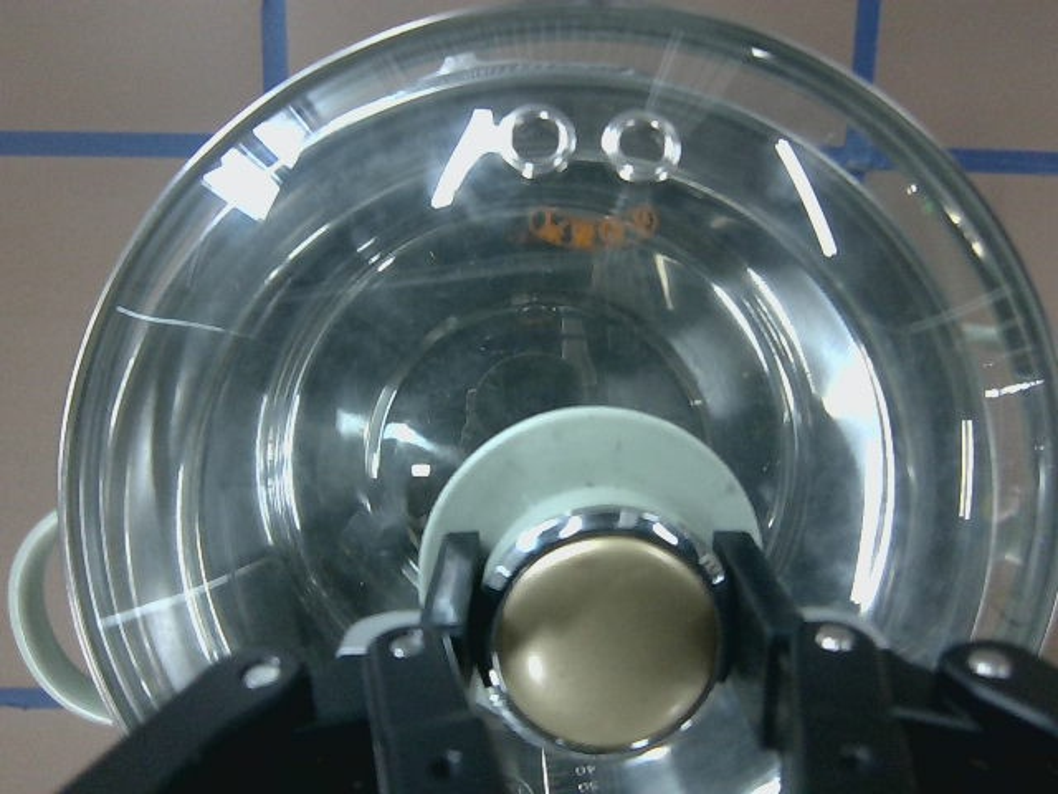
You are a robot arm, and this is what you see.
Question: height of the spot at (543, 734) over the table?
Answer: about 0.200 metres

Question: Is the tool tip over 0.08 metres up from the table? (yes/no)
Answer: yes

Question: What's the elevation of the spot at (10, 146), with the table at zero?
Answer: about 0.000 metres

